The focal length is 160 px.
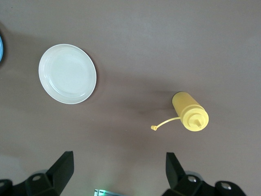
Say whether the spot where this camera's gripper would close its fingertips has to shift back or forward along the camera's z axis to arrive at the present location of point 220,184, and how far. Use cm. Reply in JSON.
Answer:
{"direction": "back", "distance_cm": 6.6}

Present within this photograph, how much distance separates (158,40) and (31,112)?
53.4cm

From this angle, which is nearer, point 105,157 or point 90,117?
point 90,117

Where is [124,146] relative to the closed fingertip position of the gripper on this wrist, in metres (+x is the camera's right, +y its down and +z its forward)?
(-0.016, 0.123, 0.442)

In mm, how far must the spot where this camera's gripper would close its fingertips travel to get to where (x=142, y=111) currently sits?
399

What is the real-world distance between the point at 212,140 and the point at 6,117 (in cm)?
79.0

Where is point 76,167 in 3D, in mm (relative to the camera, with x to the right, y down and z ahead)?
(-228, 290, 656)

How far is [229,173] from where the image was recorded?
0.600 meters

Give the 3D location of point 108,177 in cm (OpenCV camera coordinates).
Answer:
(-9.5, 32.6, 65.5)

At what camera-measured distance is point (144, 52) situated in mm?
503

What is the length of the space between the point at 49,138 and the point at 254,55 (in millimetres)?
774

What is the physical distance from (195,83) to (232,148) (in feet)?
0.930

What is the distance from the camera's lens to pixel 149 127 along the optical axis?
575 mm

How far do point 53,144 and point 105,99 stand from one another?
0.299 meters

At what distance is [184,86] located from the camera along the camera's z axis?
52.3 cm

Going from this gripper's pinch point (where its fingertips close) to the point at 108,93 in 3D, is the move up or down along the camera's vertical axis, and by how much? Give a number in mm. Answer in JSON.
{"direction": "up", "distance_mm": 80}

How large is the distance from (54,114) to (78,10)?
37.4 cm

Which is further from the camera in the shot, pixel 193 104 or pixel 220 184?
pixel 193 104

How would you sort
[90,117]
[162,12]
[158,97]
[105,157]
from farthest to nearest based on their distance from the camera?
[105,157] > [90,117] > [158,97] > [162,12]

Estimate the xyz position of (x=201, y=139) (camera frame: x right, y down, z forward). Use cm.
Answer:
(25.4, 14.8, 57.0)

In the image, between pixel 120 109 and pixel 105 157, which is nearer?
pixel 120 109

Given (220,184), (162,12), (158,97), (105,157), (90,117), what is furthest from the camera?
(105,157)

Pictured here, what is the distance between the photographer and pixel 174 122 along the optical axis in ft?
1.839

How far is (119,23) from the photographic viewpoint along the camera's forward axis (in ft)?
1.594

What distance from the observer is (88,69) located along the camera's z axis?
528 mm

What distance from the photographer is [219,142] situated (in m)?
0.567

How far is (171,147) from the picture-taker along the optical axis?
1.938 ft
